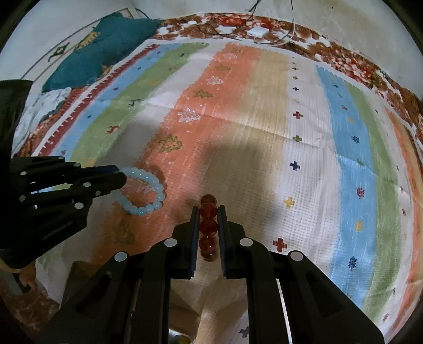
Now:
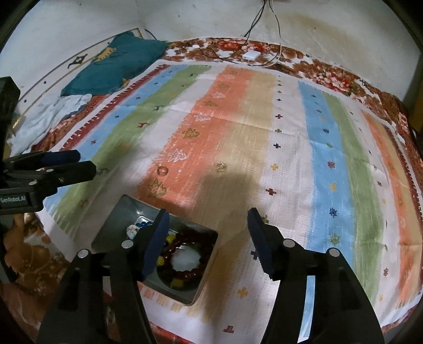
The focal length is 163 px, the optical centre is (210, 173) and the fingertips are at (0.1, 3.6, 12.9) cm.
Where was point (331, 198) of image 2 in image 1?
[354, 243]
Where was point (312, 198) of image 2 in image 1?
[333, 252]
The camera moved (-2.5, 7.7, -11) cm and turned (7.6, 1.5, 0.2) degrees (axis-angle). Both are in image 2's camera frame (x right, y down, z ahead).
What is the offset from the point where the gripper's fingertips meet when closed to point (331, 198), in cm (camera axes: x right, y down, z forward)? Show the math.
Same point in image 1: (354, 243)
Lens distortion: too large to triangulate
Estimated depth ≈ 25.3 cm
Right of the camera ≈ 23.8 cm
Down from the camera ≈ 4.9 cm
From the fingertips = (right, down, depth) − fingertips = (23.8, 4.9, 25.3) − (0.1, 3.6, 12.9) = (23.7, 1.3, 12.4) cm
Between the fingers? no
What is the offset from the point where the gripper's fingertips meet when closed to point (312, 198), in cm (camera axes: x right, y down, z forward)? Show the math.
Same point in image 1: (333, 252)
Lens distortion: too large to triangulate
Estimated depth ≈ 25.4 cm
Right of the camera ≈ 18.7 cm
Down from the camera ≈ 4.6 cm
From the fingertips = (right, down, depth) − fingertips = (18.7, 4.6, 25.4) − (0.1, 3.6, 12.9) = (18.6, 1.0, 12.5) cm
Between the fingers? no
